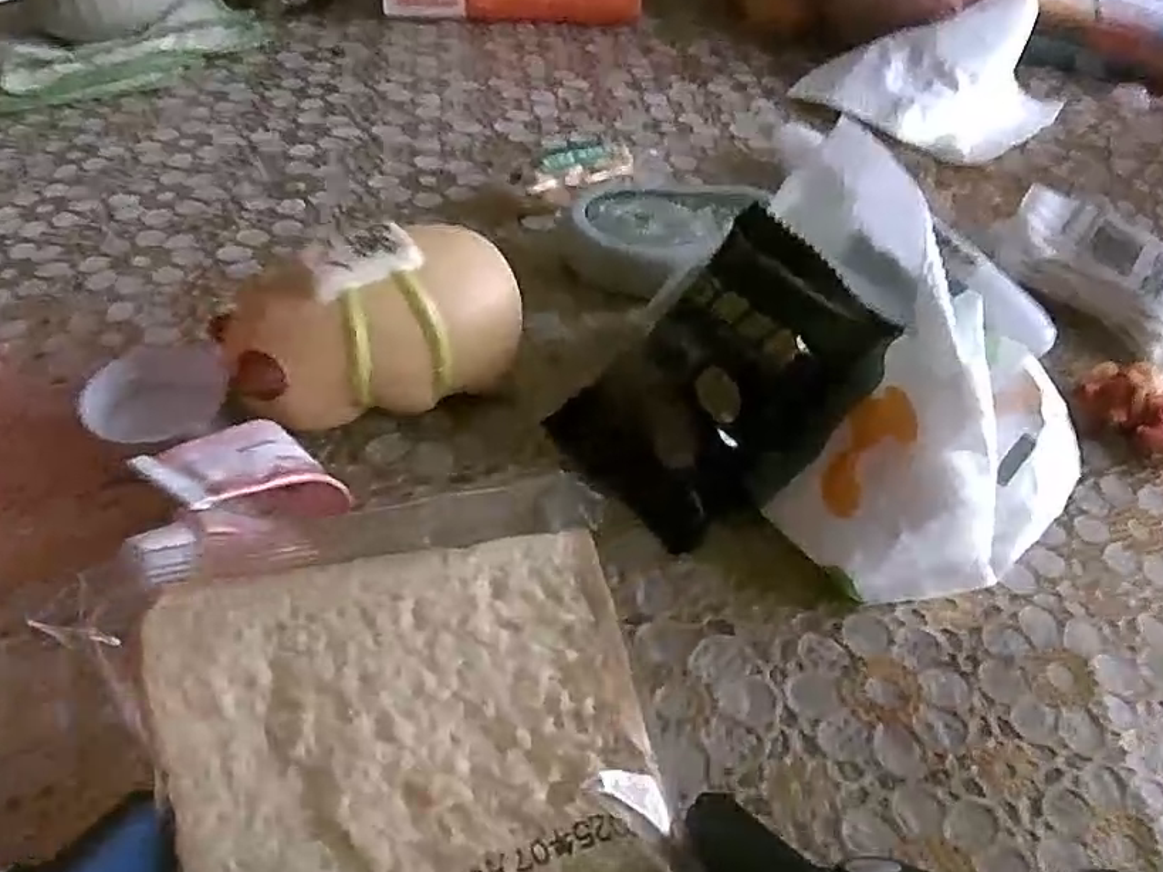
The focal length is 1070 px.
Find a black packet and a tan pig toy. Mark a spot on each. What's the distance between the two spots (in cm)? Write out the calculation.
Black packet: pixel (726, 378), depth ≈ 24.2 cm
Tan pig toy: pixel (385, 321), depth ≈ 25.0 cm
Gap in the image plane ≈ 8.1 cm
Depth gap = 25.0 − 24.2 = 0.8 cm
Straight-line distance = √(gap in the image plane² + depth gap²) = √(8.1² + 0.8²) = 8.1 cm
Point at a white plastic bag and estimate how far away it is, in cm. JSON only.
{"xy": [939, 463], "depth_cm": 22.1}
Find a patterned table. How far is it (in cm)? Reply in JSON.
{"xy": [1010, 719], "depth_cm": 21.0}
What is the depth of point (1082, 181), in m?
0.39
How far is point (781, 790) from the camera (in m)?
0.20
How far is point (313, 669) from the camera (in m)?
0.16
